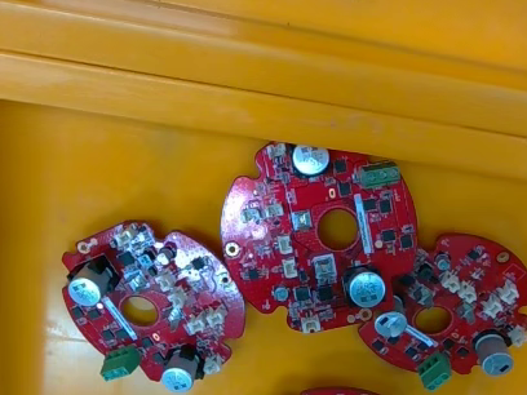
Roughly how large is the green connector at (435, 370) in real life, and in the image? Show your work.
Physical span ≈ 1.8 cm
Edges: (422, 381), (448, 361)
Span in pixels = √((448 - 422)² + (381 - 361)²) = 33 px
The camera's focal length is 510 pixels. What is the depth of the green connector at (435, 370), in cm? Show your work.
Depth = focal length × physical span / span in pixels = 510 × 1.8 / 33 = 27.8 cm
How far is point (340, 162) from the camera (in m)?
0.233
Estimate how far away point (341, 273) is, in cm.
23.8
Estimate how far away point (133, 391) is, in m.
0.283
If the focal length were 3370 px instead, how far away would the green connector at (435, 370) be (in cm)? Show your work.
Depth = focal length × physical span / span in pixels = 3370 × 1.8 / 33 = 183.8 cm
